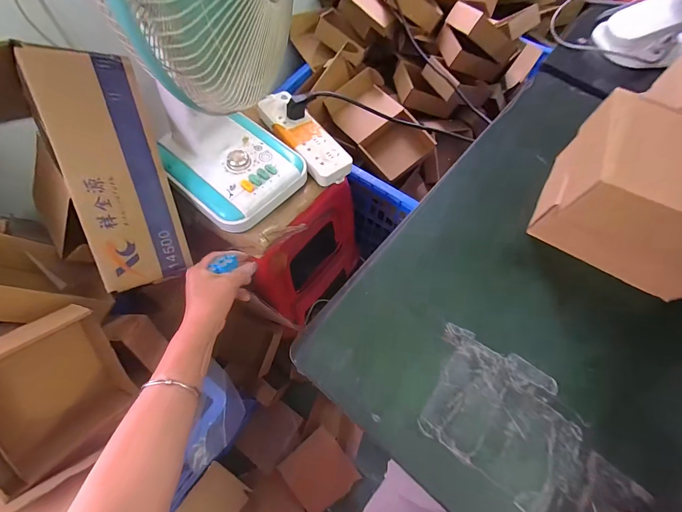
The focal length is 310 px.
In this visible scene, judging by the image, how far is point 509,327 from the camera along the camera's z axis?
0.316 meters

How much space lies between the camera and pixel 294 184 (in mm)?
569

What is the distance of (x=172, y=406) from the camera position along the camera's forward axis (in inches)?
12.31

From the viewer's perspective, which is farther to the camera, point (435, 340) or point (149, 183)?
point (149, 183)

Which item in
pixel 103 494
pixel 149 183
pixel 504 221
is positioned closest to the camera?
pixel 103 494

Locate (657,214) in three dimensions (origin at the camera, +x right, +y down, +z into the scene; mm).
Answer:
(268, -35, 264)

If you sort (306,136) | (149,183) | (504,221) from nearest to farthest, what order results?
(504,221) → (149,183) → (306,136)

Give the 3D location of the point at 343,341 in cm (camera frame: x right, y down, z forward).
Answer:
(0.3, 8.3, 30.3)

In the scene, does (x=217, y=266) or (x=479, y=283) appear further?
(x=217, y=266)

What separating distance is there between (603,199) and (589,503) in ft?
0.839

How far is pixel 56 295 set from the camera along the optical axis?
437mm

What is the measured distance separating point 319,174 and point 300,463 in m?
0.790

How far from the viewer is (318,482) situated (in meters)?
0.868

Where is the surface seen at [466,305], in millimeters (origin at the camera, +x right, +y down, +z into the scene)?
(130, 51, 324)

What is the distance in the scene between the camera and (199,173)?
0.532m

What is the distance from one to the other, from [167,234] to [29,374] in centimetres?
24.3

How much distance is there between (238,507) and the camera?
0.823 meters

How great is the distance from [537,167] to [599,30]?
34.6 centimetres

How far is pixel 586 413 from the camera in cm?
28.7

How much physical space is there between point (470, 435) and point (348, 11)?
3.978 ft

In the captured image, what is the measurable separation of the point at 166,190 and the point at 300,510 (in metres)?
0.875

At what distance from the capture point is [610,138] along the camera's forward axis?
28.2 centimetres
